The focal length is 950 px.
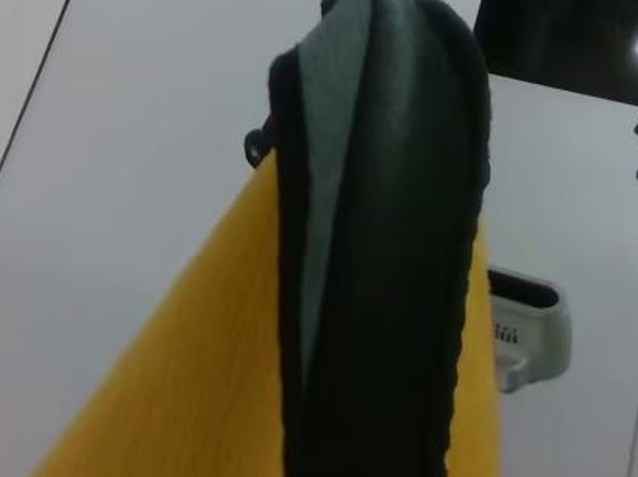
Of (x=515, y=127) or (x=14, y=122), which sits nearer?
(x=14, y=122)

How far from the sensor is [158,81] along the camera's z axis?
91.0cm

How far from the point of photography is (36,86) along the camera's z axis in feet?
2.926

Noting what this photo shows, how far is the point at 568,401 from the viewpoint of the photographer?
139.0 centimetres

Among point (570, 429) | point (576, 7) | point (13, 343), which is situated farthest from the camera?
point (576, 7)

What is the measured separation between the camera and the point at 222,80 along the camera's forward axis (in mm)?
918

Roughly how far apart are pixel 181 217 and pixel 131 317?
0.338 ft

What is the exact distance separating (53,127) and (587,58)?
129.06 inches

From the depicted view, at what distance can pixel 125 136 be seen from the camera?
2.917 ft

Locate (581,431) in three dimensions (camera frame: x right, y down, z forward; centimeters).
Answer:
(37.5, 27.7, 137.9)

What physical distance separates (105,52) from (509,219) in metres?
0.760

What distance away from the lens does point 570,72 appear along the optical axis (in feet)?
12.453

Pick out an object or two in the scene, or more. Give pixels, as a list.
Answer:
- towel (382,326)

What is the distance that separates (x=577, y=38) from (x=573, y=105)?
245.7 centimetres

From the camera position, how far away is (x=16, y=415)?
0.800 metres

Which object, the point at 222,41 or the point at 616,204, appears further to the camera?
the point at 616,204

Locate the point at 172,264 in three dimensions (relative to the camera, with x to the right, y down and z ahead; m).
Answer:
(-0.133, 0.023, 0.856)

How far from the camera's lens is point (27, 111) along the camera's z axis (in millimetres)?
883
